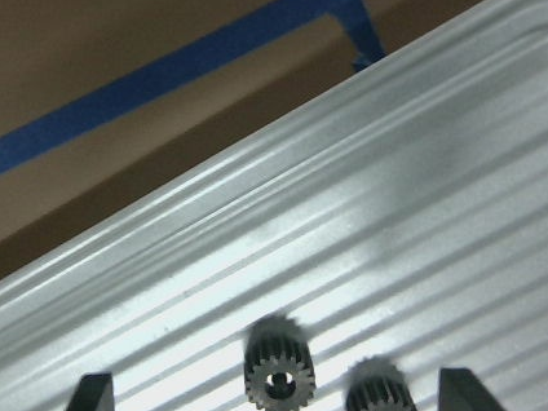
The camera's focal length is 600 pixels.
Can you tell how far the spot at (98, 278) is from the camera in cm?
18.3 centimetres
In this picture, how far from the camera is the spot at (308, 150) in cm?
17.6 centimetres
Could you tell me how far apart the spot at (530, 171) and the ribbed metal tray @ (202, 233) really are in cm?
9.8 centimetres
